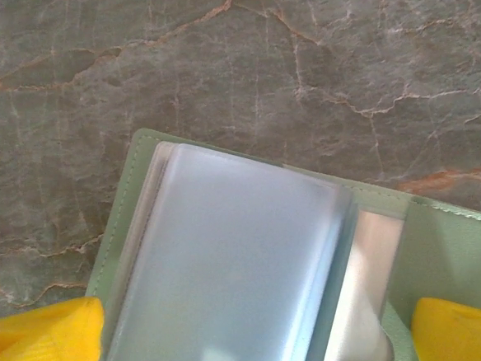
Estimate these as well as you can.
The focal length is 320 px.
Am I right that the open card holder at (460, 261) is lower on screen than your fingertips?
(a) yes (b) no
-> b
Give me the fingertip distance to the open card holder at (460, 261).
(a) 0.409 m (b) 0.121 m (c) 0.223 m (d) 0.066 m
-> d
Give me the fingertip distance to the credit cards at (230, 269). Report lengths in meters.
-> 0.015 m
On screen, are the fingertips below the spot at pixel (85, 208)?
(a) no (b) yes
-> b
